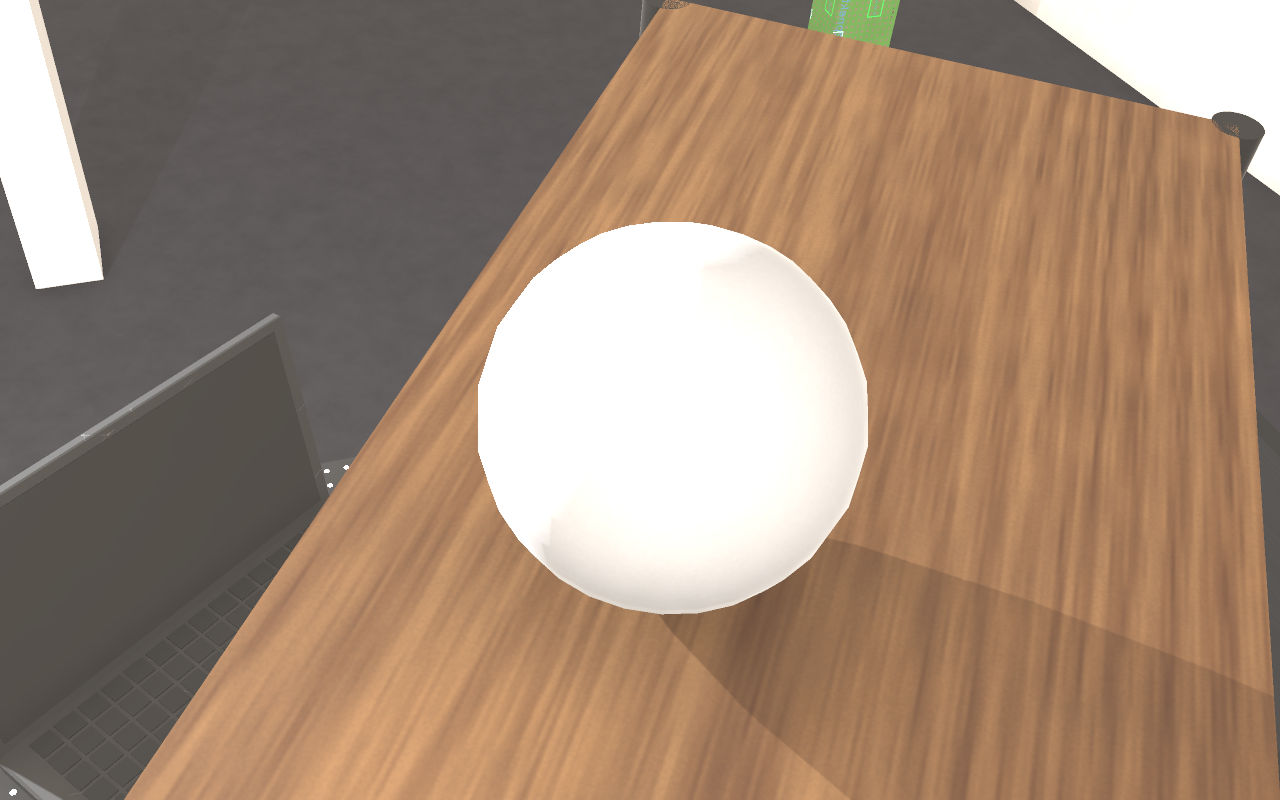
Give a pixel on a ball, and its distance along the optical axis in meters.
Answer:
(672, 417), 0.185 meters

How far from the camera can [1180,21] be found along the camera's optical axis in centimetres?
322.4

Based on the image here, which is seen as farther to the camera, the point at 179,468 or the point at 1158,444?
the point at 179,468

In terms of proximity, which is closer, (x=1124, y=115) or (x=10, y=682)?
(x=1124, y=115)

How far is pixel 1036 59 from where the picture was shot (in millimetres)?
3487

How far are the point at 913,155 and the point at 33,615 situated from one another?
2.330ft

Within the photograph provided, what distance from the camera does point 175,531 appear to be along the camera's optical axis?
2.989ft

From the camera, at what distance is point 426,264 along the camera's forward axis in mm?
2630

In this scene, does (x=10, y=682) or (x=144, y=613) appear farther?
(x=144, y=613)

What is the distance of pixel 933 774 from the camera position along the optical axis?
21.1cm

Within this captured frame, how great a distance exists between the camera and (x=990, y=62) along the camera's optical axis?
345.4 centimetres

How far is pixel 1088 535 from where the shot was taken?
25.2 cm

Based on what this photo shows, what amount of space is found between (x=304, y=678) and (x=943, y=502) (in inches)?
5.00

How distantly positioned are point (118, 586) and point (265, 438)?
14.7 cm

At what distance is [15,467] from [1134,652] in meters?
2.23

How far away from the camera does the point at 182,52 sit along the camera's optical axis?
315.1 cm

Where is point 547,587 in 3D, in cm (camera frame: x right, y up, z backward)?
(-1.7, -3.4, -23.2)

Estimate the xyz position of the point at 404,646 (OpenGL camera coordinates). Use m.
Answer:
(-0.041, -0.043, -0.220)
